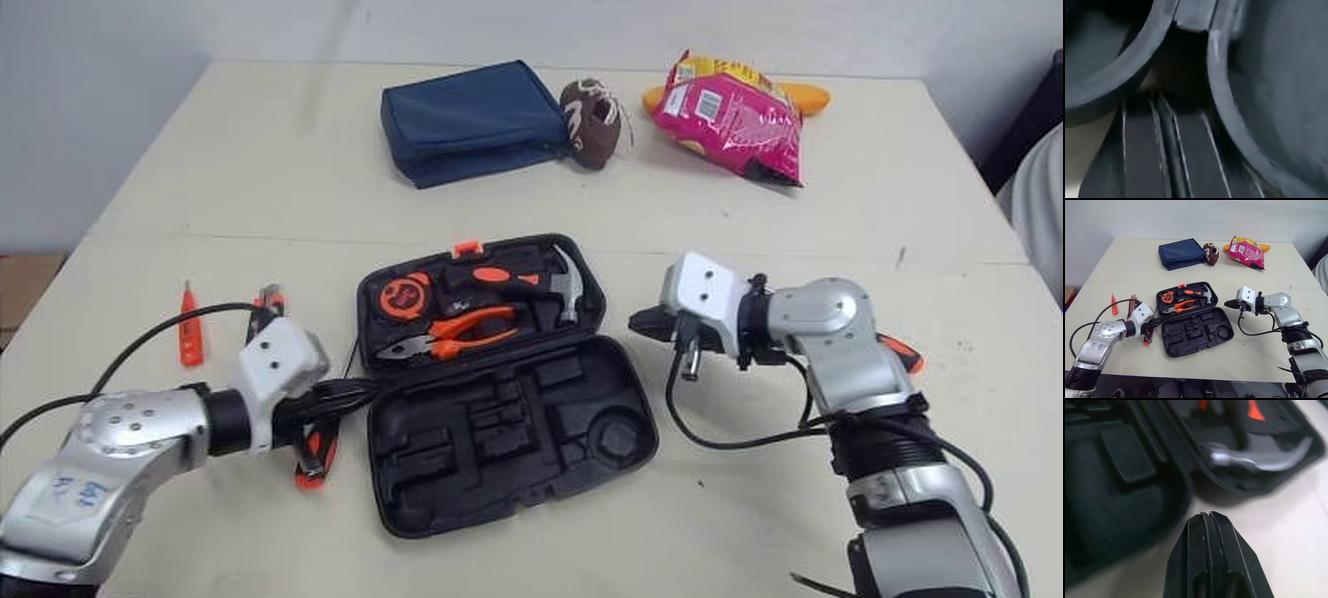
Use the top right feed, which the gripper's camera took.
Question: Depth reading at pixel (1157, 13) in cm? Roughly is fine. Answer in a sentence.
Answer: The depth is 8 cm.

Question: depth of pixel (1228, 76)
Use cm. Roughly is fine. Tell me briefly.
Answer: Looks like 7 cm.

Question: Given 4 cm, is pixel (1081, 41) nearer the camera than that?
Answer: no

